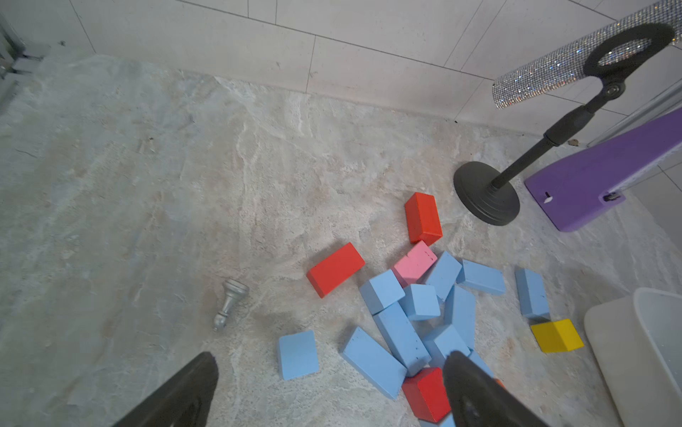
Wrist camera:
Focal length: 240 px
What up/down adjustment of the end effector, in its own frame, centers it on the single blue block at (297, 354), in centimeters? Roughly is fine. Down 8 cm.
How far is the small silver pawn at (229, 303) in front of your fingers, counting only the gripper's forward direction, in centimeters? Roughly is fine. 9 cm.
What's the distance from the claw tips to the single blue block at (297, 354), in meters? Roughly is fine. 0.11 m.
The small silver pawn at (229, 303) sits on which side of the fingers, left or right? Left.
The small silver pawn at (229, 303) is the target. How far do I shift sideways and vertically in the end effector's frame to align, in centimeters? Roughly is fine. Left 9 cm, then down 6 cm.
